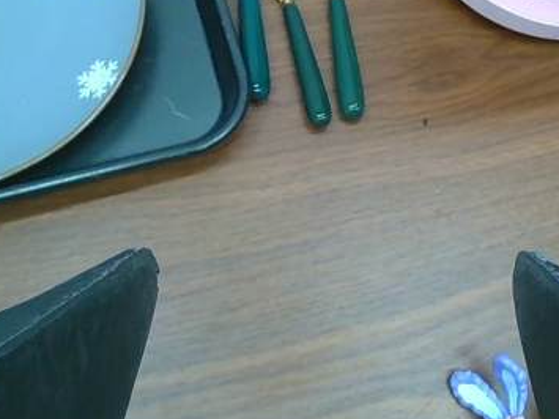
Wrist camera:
Is point (21, 336) in front of point (106, 85), as seen from the camera?
yep
What's nearer the camera in this picture, point (7, 186) or point (96, 399)?
Closer: point (96, 399)
Depth of point (222, 156) from the viewer in centimetres?
The camera is 35 centimeters from point (222, 156).
Give me the depth of point (207, 359). Give it in centimetres.
It's about 32 centimeters away.
camera to point (463, 221) distance pls
Give it in centimetres.
Point (463, 221) sits about 34 centimeters away.
